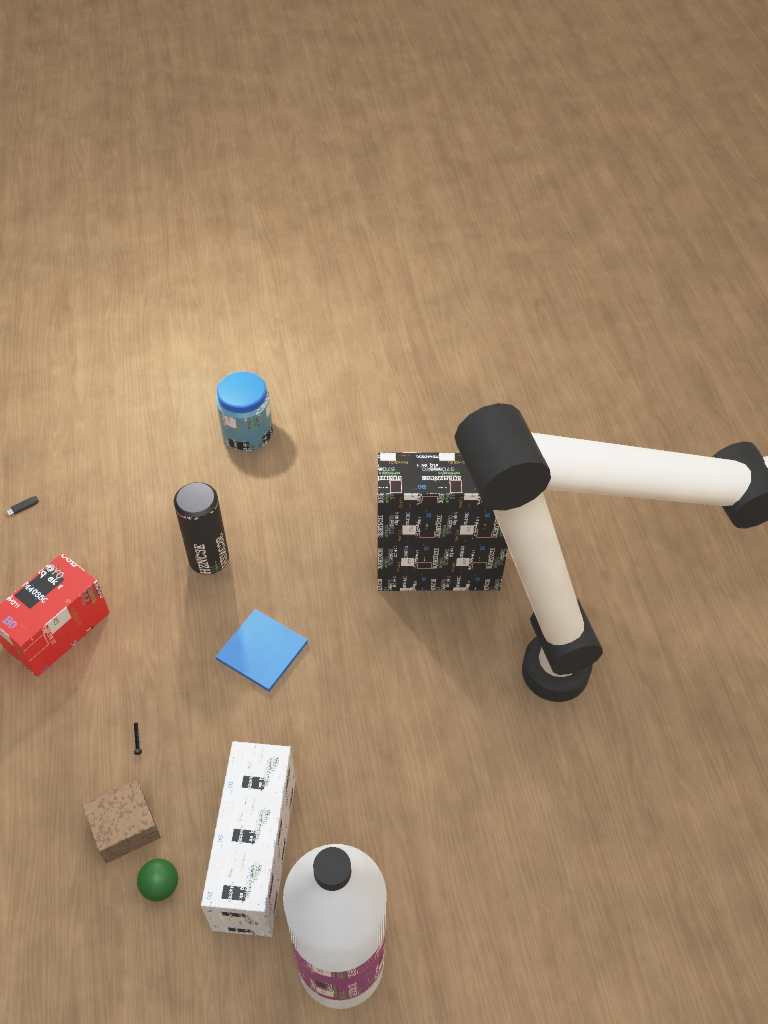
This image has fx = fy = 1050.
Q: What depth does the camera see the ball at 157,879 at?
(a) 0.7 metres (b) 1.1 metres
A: (b)
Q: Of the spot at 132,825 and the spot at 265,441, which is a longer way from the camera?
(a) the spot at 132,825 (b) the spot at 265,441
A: (b)
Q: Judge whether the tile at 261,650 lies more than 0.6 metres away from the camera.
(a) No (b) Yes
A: (b)
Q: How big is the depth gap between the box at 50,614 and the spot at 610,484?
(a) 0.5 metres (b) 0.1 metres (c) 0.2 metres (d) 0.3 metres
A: (d)
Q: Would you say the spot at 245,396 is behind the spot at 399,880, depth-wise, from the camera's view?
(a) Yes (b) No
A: (a)
